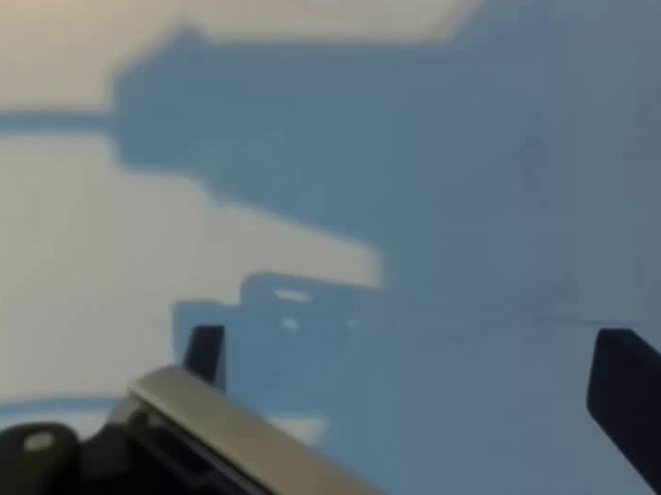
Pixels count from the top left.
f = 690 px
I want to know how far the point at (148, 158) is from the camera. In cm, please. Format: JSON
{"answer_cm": 18.8}
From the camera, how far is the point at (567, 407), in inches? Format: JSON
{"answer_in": 9.5}
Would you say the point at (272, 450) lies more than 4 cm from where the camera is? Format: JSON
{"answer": true}
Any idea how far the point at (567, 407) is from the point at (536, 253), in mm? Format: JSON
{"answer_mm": 61}
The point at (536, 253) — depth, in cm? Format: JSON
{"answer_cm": 21.7}
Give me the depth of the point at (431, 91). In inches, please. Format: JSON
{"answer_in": 7.6}
